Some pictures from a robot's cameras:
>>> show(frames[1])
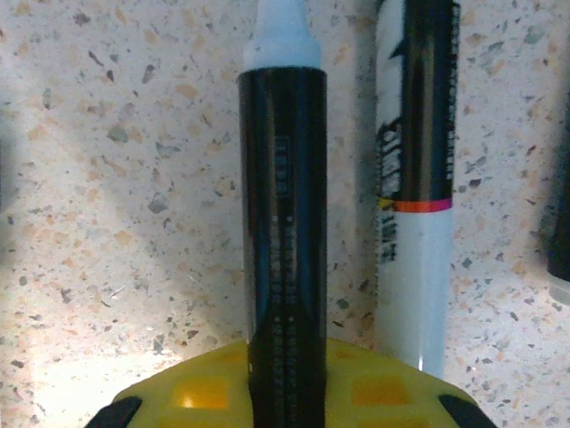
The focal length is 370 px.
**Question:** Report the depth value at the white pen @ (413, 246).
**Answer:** ~7.4 cm

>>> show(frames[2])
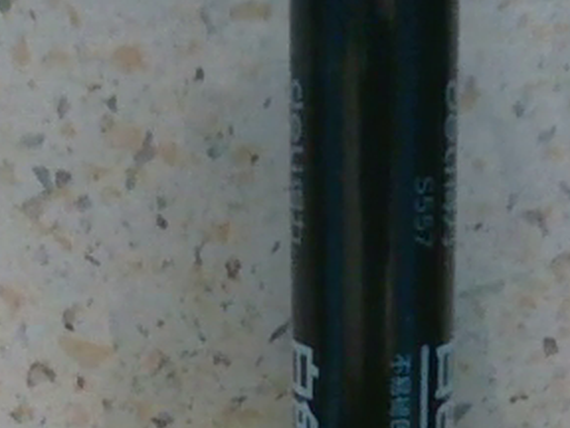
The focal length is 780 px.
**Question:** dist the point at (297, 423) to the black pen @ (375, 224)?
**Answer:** ~2.0 cm

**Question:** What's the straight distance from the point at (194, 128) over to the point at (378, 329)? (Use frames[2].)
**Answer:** ~4.3 cm

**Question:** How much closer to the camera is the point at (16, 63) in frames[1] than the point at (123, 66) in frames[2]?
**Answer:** 2.4 cm

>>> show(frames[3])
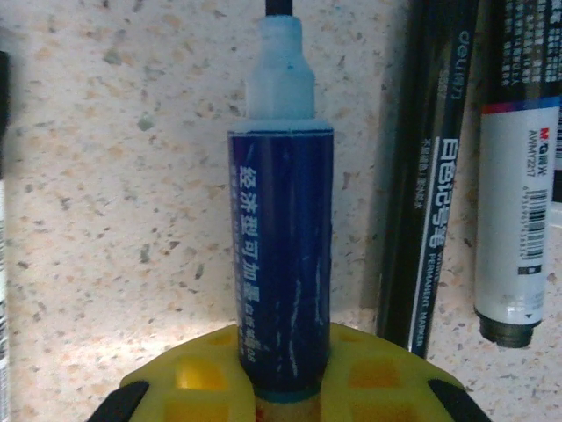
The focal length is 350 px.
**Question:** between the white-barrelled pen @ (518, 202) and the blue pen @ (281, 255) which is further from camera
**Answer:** the white-barrelled pen

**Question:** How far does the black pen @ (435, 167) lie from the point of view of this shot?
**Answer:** ~8.2 cm

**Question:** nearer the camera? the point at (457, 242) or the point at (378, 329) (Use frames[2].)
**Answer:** the point at (378, 329)

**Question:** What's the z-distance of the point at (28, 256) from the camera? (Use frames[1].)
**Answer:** ~8.3 cm

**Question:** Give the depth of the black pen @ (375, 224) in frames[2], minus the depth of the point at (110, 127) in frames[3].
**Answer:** -2.5 cm

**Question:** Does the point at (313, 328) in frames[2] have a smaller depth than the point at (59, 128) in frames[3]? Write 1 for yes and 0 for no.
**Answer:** 1

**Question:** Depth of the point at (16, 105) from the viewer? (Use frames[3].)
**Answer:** ~8.7 cm

